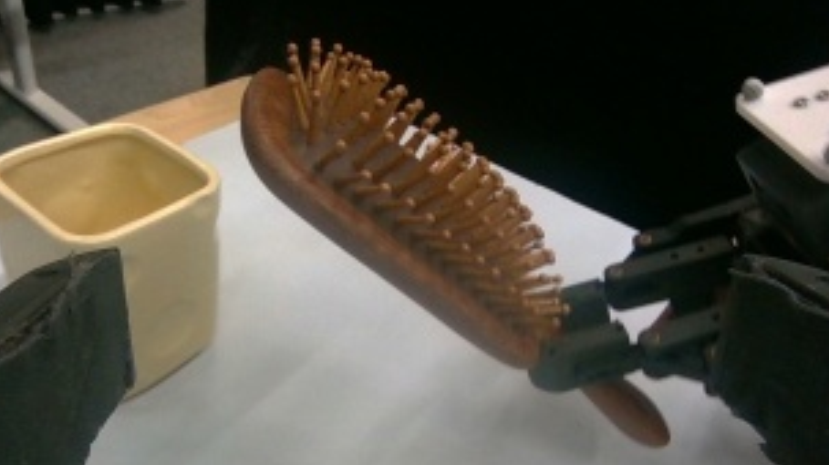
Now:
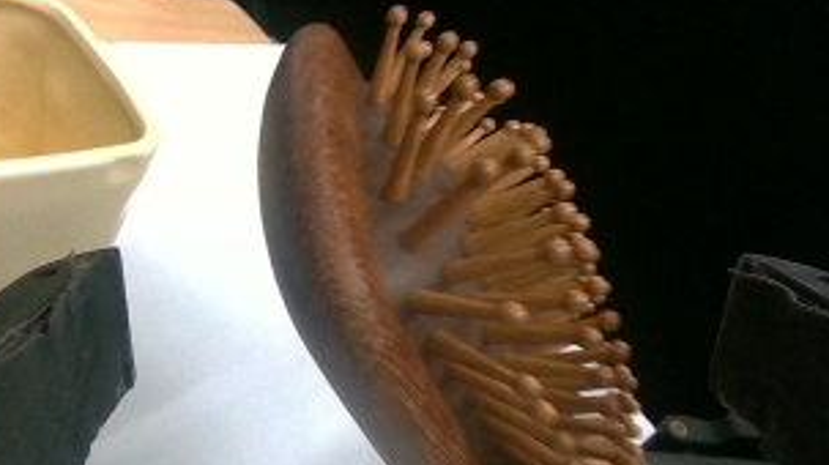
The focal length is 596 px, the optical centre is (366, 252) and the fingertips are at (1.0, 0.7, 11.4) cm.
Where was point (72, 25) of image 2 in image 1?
[146, 134]
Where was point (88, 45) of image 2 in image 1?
[160, 140]
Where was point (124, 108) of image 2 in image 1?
[192, 170]
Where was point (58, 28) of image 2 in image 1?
[138, 140]
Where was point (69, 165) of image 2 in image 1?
[170, 211]
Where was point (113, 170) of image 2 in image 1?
[196, 208]
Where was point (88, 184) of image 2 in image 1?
[185, 221]
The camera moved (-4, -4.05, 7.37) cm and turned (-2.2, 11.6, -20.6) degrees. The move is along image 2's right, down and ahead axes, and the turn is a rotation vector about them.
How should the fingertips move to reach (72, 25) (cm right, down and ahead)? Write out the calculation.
In image 1: (146, 134)
Lens distortion: small
Without the rotation = (146, 134) rotated by (2.2, -11.6, 20.6) degrees = (64, -3)
Shift in y = -3 - 25 = -28 px
Pixels from centre = -3 - 252 = -255 px
Depth = (focal length * move down - pixels from centre * move ahead) / shift = (596 * (-4.05) - (-255) * 7.37) / (-28) = (-2413.8 - (-1879.35)) / (-28) = -534.45 / (-28) = 19.1 cm
Right of the camera = (x - centre x) * depth / focal length = (72 - 366) * 19.1 / 596 = -9.4 cm
Down from the camera = (y - centre y) * depth / focal length = (25 - 252) * 19.1 / 596 = -7.3 cm
From the fingertips = (right, down, depth) - fingertips = (-9.4, -7.3, 19.1) - (1.0, 0.7, 11.4) = (-10.4, -8.0, 7.7) cm
If I closed now, would that point be between the fingertips? no
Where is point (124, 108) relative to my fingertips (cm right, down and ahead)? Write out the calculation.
In image 1: (192, 170)
Lens distortion: small
Without the rotation = (192, 170) rotated by (2.2, -11.6, 20.6) degrees = (101, 56)
Shift in y = 56 - 108 = -52 px
Pixels from centre = 56 - 252 = -196 px
Depth = (focal length * move down - pixels from centre * move ahead) / shift = (596 * (-4.05) - (-196) * 7.37) / (-52) = (-2413.8 - (-1444.52)) / (-52) = -969.28 / (-52) = 18.6 cm
Right of the camera = (x - centre x) * depth / focal length = (124 - 366) * 18.6 / 596 = -7.6 cm
Down from the camera = (y - centre y) * depth / focal length = (108 - 252) * 18.6 / 596 = -4.5 cm
From the fingertips = (right, down, depth) - fingertips = (-7.6, -4.5, 18.6) - (1.0, 0.7, 11.4) = (-8.6, -5.2, 7.2) cm
If I closed now, would that point be between the fingertips? no
